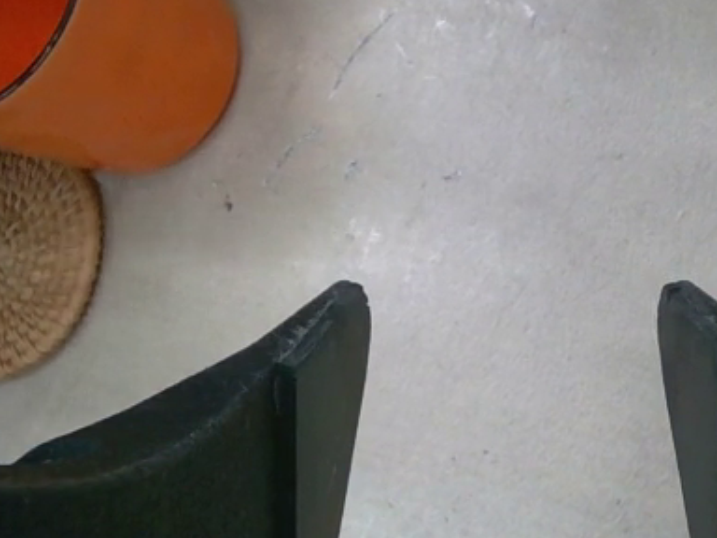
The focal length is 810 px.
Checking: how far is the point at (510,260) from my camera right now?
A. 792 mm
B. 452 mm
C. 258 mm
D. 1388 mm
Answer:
C
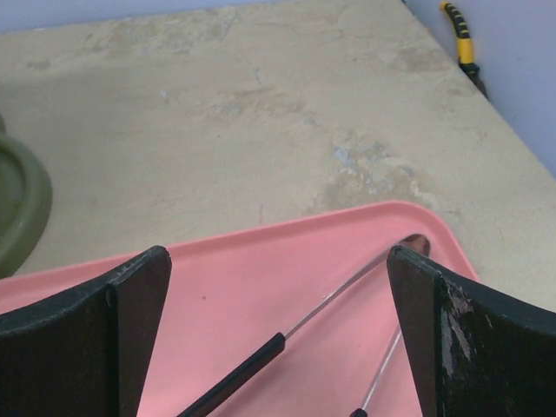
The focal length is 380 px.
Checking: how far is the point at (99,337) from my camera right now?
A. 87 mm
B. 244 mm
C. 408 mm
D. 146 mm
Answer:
A
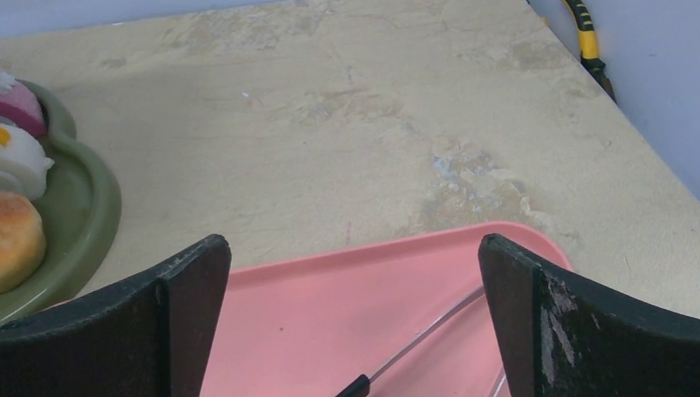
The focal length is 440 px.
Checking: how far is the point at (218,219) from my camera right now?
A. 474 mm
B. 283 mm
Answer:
B
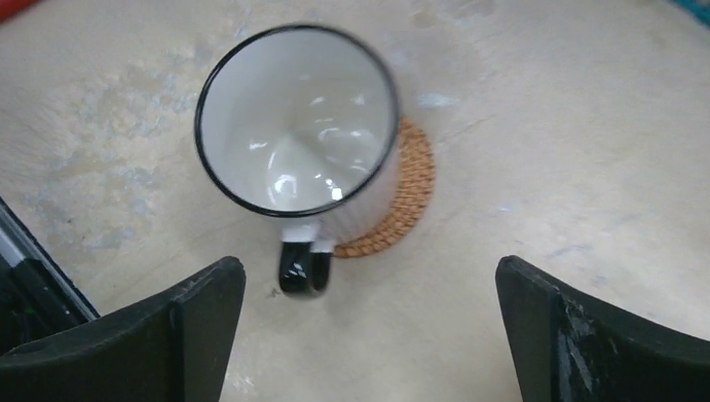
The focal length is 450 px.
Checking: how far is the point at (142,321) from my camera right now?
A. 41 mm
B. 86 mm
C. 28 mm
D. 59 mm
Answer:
B
